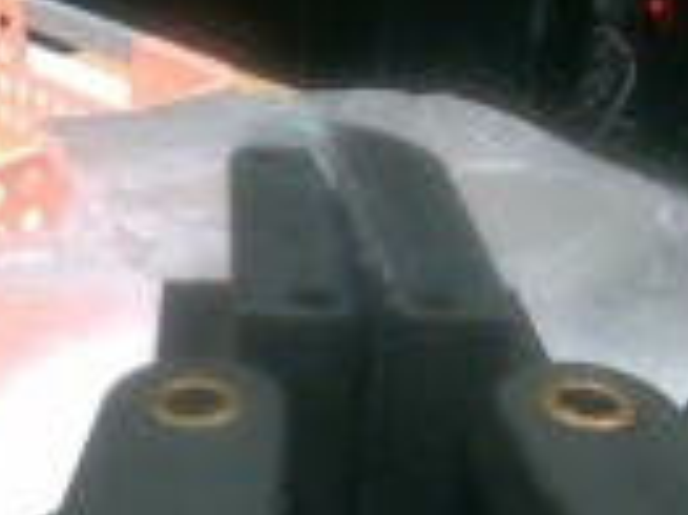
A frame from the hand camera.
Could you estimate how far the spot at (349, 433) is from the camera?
8.5 cm
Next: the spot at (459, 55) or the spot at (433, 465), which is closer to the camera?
the spot at (433, 465)
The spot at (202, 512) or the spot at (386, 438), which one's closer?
the spot at (202, 512)
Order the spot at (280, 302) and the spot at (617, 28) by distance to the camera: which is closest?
the spot at (280, 302)
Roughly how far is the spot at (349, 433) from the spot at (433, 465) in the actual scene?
0.7 cm
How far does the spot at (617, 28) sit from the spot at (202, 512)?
204.8 cm
